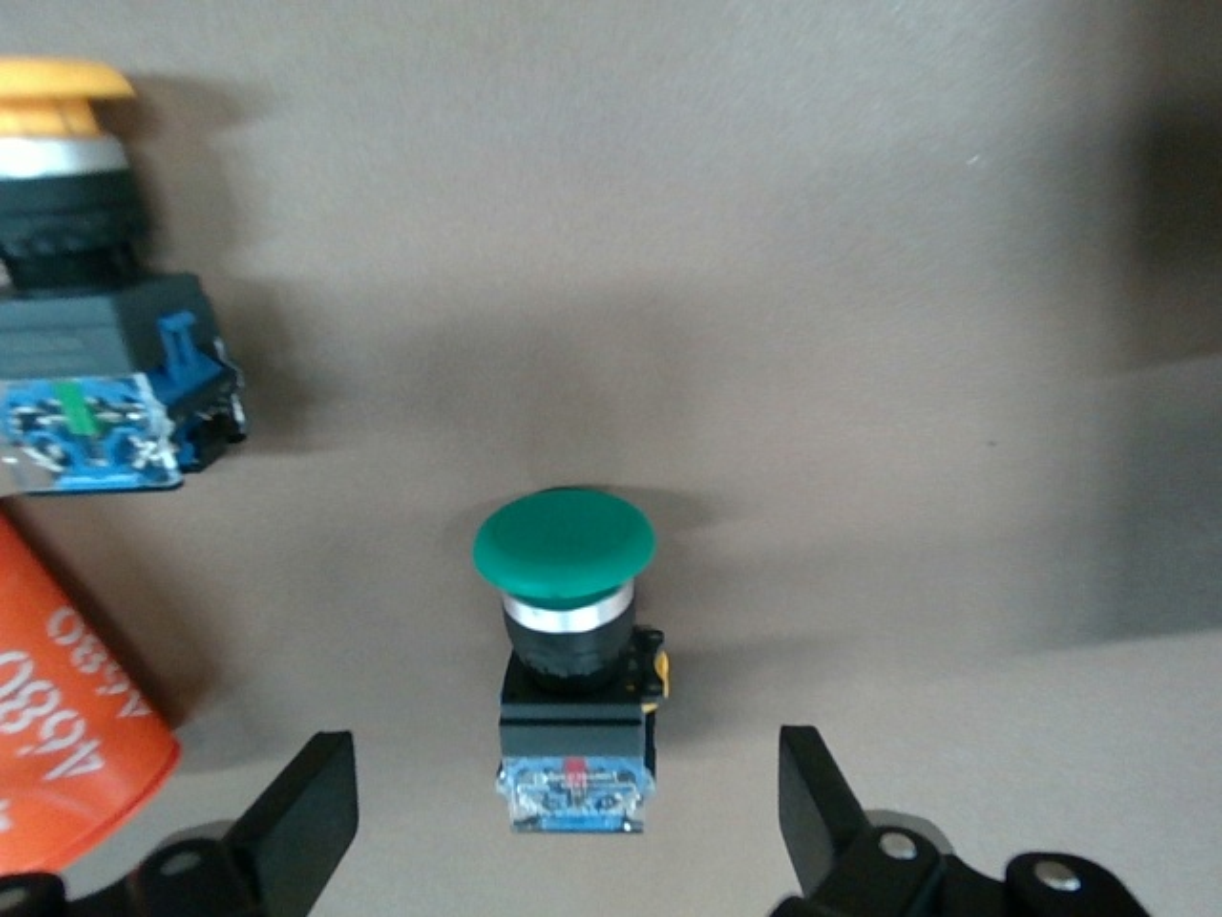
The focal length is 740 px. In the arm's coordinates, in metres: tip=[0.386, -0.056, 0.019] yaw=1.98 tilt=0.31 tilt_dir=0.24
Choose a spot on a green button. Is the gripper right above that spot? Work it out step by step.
Green button: at (558, 549)
Going straight down, the gripper lands at: (570, 743)
Gap right in the image ~ -0.001 m
Gap up in the image ~ 0.045 m
Image right, in the arm's axes = (cos(yaw), sin(yaw)) = (cos(1.98), sin(1.98)) = (-0.398, 0.917)
Image up, in the arm's axes = (-sin(yaw), cos(yaw)) = (-0.917, -0.398)
Move = gap right * image right + gap up * image up = -0.001 * (-0.398, 0.917) + 0.045 * (-0.917, -0.398) = (-0.041, -0.019) m
New position = tip + move = (0.386, -0.056) + (-0.041, -0.019) = (0.345, -0.075) m
Length of the move = sqrt((-0.041)**2 + (-0.019)**2) = 0.045 m
Lined up (within 0.02 m)? 0.045 >= 0.02, so no
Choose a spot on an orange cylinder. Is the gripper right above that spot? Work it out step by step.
Orange cylinder: at (86, 749)
Going straight down, the gripper lands at: (570, 743)
Gap right in the image ~ -0.114 m
Gap up in the image ~ -0.004 m
Image right, in the arm's axes = (cos(yaw), sin(yaw)) = (cos(1.98), sin(1.98)) = (-0.398, 0.917)
Image up, in the arm's axes = (-sin(yaw), cos(yaw)) = (-0.917, -0.398)
Move = gap right * image right + gap up * image up = -0.114 * (-0.398, 0.917) + (-0.004) * (-0.917, -0.398) = (0.049, -0.103) m
New position = tip + move = (0.386, -0.056) + (0.049, -0.103) = (0.435, -0.159) m
Length of the move = sqrt(0.049**2 + (-0.103)**2) = 0.114 m
Lined up (within 0.02 m)? 0.114 >= 0.02, so no
